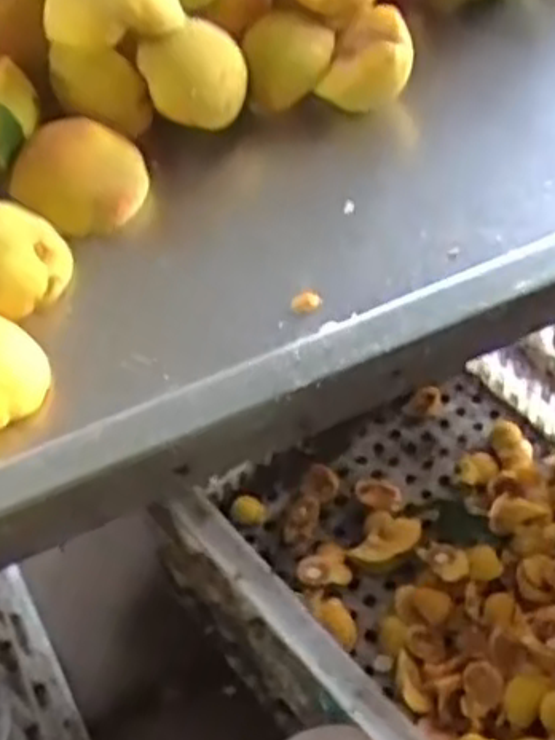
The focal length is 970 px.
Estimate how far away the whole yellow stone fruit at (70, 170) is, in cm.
47.2
